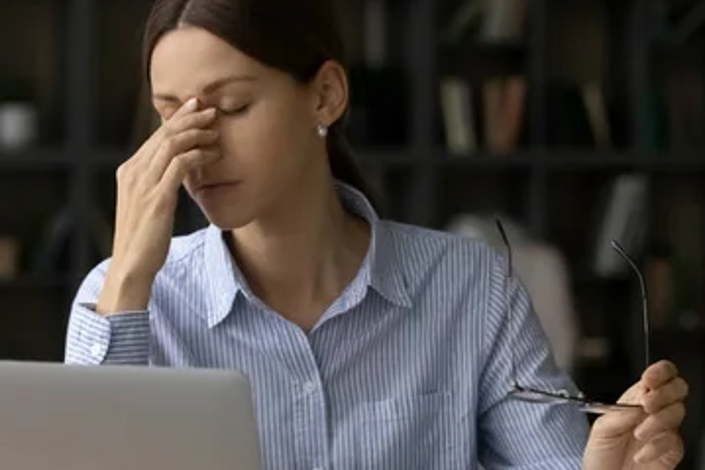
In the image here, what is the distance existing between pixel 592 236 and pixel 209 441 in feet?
29.7

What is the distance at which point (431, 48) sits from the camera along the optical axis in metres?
11.3

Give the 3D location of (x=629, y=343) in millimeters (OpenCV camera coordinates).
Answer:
(913, 356, 11770)

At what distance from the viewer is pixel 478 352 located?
401 cm

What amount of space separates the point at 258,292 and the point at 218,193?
0.20 m

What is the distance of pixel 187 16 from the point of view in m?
3.86

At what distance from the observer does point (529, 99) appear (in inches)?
451

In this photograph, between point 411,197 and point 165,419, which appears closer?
point 165,419

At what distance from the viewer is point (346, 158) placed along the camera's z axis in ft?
14.2

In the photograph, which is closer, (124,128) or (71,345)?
(71,345)

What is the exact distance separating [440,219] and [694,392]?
1.18 meters

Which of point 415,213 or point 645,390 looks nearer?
point 645,390

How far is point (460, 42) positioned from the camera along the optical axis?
11297 mm

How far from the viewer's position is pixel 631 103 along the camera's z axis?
1165 centimetres

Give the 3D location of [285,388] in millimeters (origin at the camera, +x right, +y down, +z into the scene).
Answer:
(-73, 169, 3916)

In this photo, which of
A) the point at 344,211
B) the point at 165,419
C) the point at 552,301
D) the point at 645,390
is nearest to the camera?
the point at 165,419

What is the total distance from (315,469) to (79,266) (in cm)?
723

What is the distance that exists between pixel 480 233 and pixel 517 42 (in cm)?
125

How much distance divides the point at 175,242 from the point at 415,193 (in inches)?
281

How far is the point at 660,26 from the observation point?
11.6 meters

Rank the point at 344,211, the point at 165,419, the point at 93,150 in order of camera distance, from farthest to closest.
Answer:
1. the point at 93,150
2. the point at 344,211
3. the point at 165,419

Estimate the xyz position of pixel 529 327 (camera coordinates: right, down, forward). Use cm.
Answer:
(20, 11, 406)

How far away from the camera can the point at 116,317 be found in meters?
3.72
